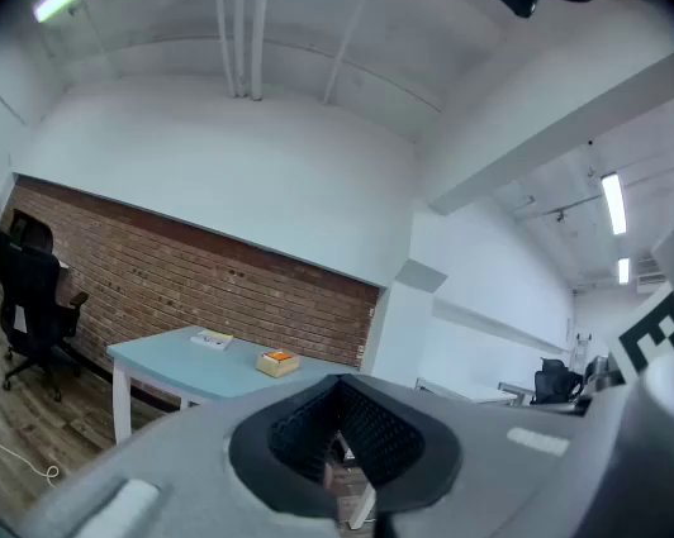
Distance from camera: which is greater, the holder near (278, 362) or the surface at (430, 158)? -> surface at (430, 158)
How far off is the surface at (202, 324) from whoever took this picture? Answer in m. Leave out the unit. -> 1.154
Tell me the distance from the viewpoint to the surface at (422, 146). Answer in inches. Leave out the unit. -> 71.4
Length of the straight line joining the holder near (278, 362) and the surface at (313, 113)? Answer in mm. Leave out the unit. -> 2106
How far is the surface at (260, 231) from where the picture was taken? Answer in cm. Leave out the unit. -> 126.3
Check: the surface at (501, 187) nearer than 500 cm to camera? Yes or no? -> yes
